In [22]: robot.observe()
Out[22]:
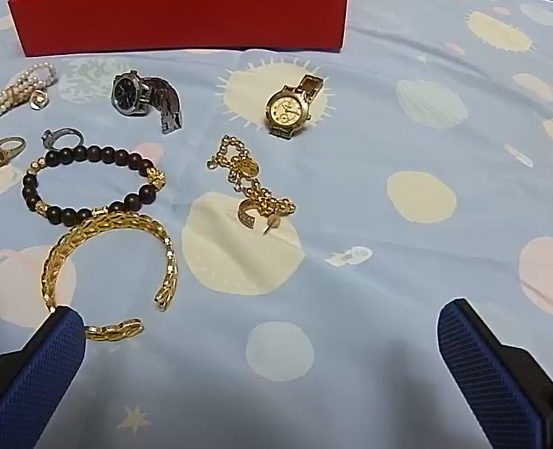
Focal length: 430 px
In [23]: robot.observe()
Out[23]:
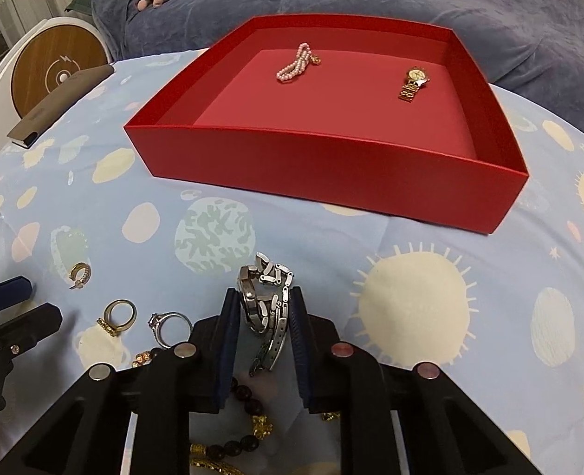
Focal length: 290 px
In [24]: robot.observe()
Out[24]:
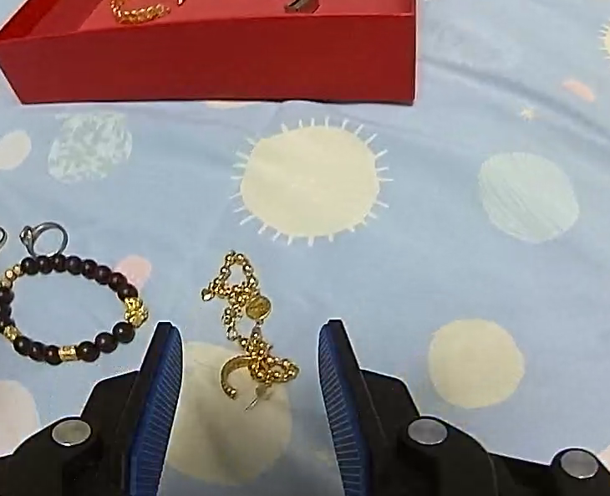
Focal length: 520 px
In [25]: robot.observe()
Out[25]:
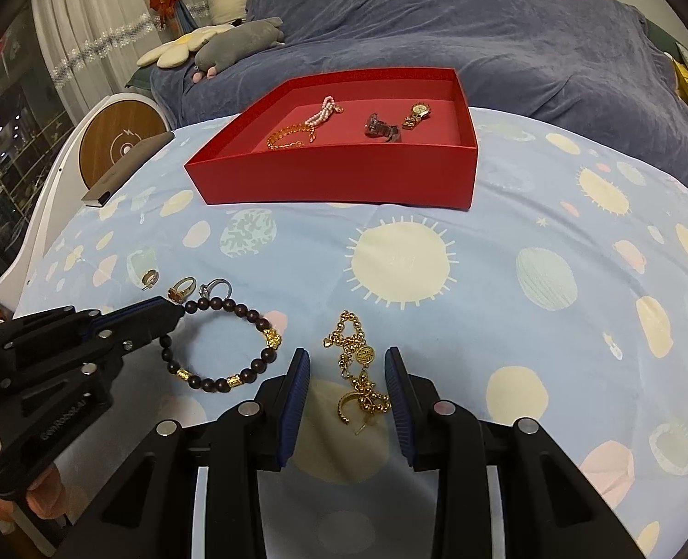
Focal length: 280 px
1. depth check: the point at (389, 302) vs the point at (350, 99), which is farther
The point at (350, 99).
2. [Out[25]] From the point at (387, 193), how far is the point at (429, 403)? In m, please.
Roughly 0.15 m.
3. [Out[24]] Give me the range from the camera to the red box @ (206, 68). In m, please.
Roughly 0.24 m.
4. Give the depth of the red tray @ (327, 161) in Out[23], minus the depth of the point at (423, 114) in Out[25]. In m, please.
-0.13 m.
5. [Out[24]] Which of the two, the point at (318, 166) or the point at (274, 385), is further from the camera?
The point at (318, 166).
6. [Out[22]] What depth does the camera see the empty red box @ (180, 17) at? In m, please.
Roughly 0.25 m.
